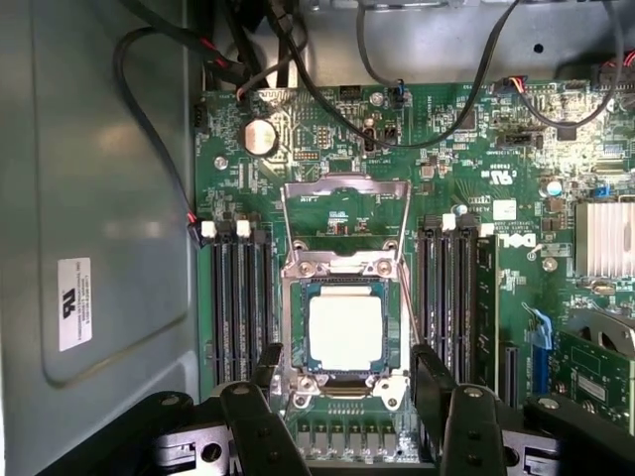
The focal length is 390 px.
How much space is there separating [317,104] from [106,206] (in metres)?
0.135

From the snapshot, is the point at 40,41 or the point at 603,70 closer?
the point at 40,41

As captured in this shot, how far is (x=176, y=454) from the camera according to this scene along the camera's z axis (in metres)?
0.087

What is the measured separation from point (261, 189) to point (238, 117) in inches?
1.81

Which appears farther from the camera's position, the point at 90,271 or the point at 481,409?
the point at 90,271

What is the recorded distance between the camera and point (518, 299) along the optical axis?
0.231 m

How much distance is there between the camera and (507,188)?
0.749 feet

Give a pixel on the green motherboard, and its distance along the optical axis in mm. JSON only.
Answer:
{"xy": [467, 138], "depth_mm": 229}

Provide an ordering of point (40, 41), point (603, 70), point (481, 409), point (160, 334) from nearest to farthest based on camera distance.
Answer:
point (481, 409) < point (40, 41) < point (160, 334) < point (603, 70)

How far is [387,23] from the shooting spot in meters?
0.243

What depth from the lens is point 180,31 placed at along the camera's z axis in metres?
0.165

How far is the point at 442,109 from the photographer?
0.229 m

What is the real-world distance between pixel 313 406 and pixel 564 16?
0.284 metres

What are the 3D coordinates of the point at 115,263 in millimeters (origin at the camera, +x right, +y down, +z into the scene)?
(-82, 8, 157)

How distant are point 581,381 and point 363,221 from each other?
0.450 ft

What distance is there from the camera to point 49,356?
4.75 inches

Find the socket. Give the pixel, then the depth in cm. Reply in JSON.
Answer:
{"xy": [298, 271], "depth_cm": 23.0}

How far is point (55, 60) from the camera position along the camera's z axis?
123mm

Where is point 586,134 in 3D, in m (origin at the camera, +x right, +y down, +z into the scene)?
(0.157, -0.063, 0.225)
